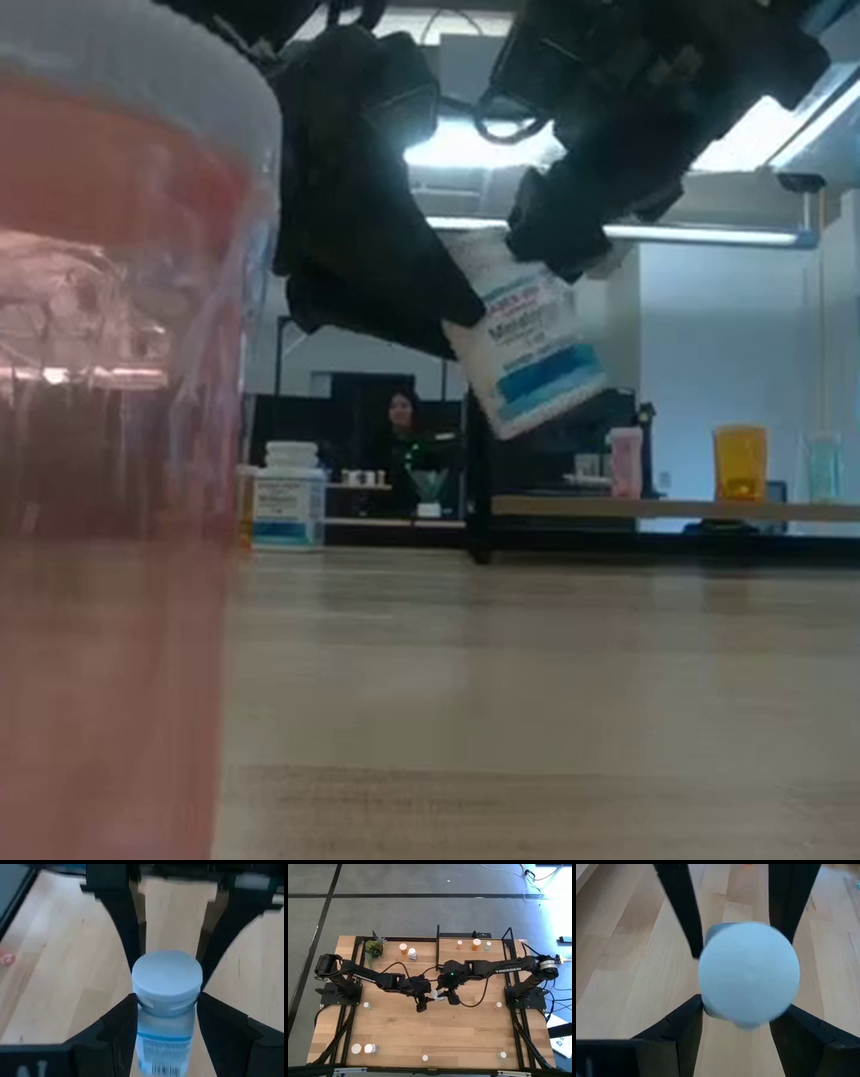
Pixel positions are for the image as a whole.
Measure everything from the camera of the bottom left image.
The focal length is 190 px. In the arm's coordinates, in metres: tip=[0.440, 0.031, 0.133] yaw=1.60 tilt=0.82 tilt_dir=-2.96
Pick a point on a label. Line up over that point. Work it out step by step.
Label: at (161, 1047)
Spot straight below the gripper: (170, 1002)
Gap right in the image ≈ -0.006 m
Gap up in the image ≈ -0.024 m
Image right, in the arm's axes = (cos(yaw), sin(yaw)) = (cos(1.60), sin(1.60)) = (-0.029, 1.000)
Image up, in the arm's axes = (-sin(yaw), cos(yaw)) = (-1.000, -0.029)
Move = gap right × image right + gap up × image up = -0.006 × (-0.029, 1.000) + (-0.024) × (-1.000, -0.029) = (0.024, -0.005) m
Target = tip + move = (0.440, 0.031) + (0.024, -0.005) = (0.464, 0.026) m
Distance to move = √(0.024² + (-0.005)²) = 0.025 m
Lined up already (within 0.02 m)? 0.025 ≥ 0.02, so no
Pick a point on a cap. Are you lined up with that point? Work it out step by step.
Cap: at (167, 976)
Spot straight below the gripper: (170, 1002)
Gap right in the image ≈ 0.000 m
Gap up in the image ≈ 0.008 m
Image right, in the arm's axes = (cos(yaw), sin(yaw)) = (cos(1.60), sin(1.60)) = (-0.029, 1.000)
Image up, in the arm's axes = (-sin(yaw), cos(yaw)) = (-1.000, -0.029)
Move = gap right × image right + gap up × image up = 0.000 × (-0.029, 1.000) + 0.008 × (-1.000, -0.029) = (-0.008, 0.000) m
Target = tip + move = (0.440, 0.031) + (-0.008, 0.000) = (0.432, 0.031) m
Distance to move = √((-0.008)² + 0.000²) = 0.008 m
Lined up (within 0.02 m)? 0.008 < 0.02, so yes
